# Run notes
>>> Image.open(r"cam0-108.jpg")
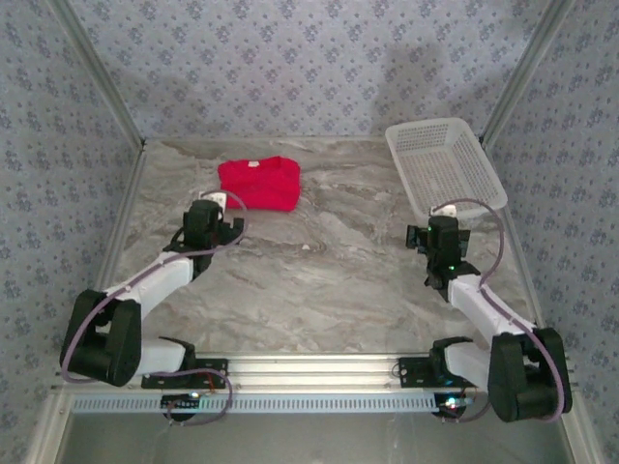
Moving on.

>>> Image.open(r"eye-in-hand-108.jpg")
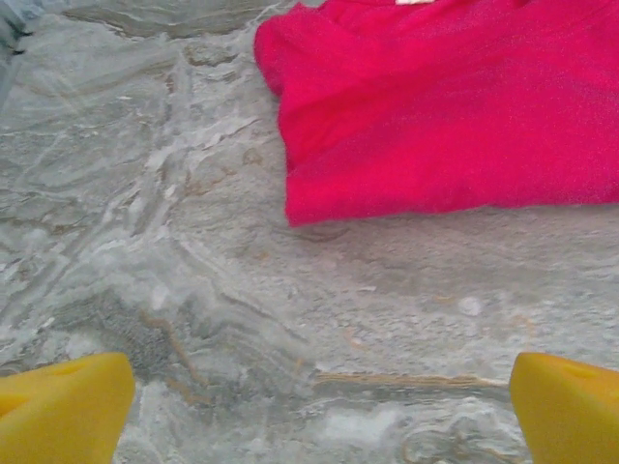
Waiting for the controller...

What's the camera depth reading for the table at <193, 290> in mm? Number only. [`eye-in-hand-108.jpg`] 225
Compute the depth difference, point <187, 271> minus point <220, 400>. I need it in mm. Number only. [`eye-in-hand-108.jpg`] 36
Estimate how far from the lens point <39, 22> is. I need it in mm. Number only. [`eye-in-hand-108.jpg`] 386
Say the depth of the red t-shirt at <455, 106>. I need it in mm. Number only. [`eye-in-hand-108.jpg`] 196
